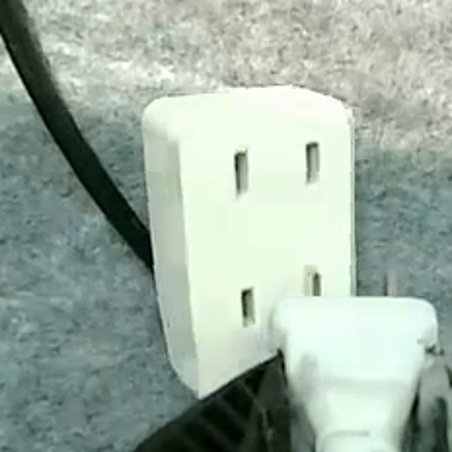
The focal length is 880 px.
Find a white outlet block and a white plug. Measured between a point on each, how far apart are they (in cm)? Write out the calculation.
White outlet block: at (248, 166), depth: about 13.8 cm
White plug: at (357, 351), depth: about 13.3 cm
Gap in the image plane: about 3.3 cm
Depth gap = 13.8 - 13.3 = 0.5 cm
Distance = sqrt(gap in the image plane^2 + depth gap^2) = sqrt(3.3^2 + 0.5^2) = 3.3 cm
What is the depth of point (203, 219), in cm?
13.8
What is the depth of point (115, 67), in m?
0.15
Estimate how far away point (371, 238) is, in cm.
16.2
